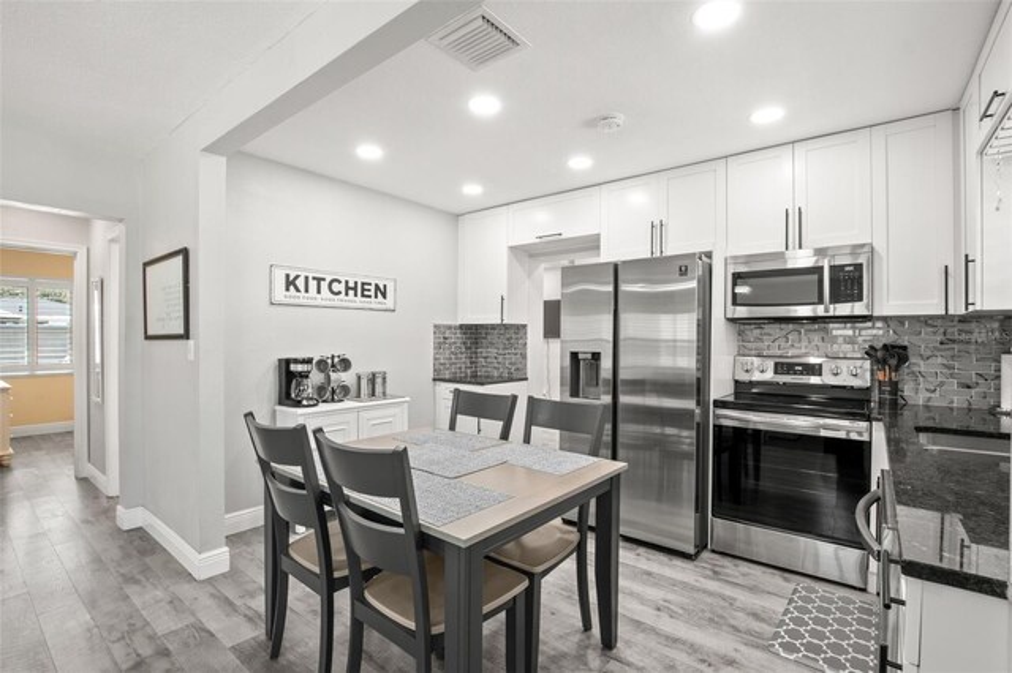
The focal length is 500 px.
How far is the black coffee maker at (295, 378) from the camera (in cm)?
351.4
